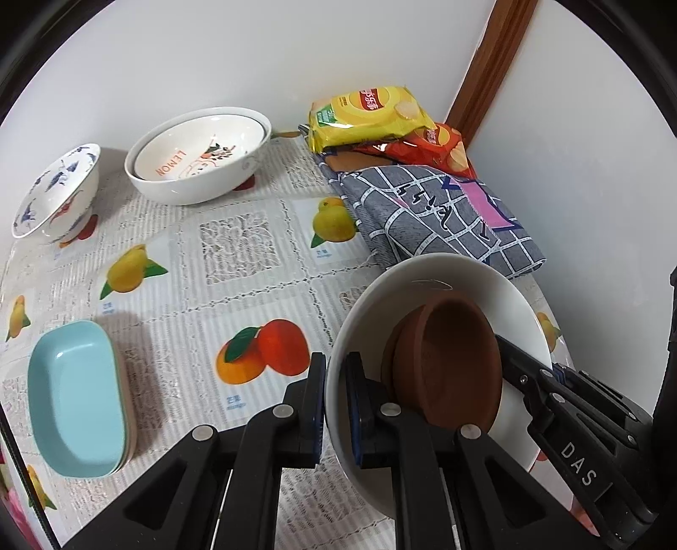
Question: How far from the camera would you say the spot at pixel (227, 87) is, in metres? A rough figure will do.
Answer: 0.28 metres or so.

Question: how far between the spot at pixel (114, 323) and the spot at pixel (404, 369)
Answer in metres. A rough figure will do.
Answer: Estimated: 0.27 metres.

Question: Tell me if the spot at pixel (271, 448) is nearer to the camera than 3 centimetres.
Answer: no

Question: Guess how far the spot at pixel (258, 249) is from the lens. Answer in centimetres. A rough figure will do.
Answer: The camera is 26 centimetres from the spot at pixel (258, 249).

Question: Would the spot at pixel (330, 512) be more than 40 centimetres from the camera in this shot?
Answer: no

